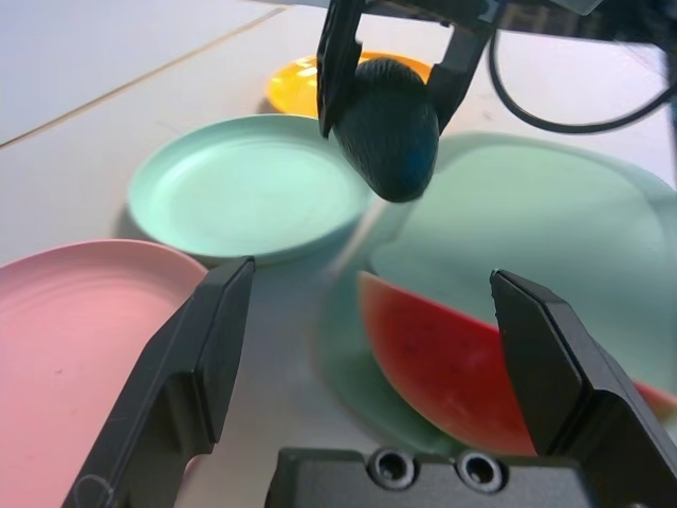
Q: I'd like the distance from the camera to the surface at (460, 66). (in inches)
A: 9.6 in
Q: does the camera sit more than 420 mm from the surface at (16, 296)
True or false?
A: false
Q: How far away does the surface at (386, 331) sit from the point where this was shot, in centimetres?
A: 19.3 cm
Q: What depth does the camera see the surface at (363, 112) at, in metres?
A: 0.230 m
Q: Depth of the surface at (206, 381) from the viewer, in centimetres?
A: 8.2 cm
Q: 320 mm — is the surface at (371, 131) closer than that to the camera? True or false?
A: true
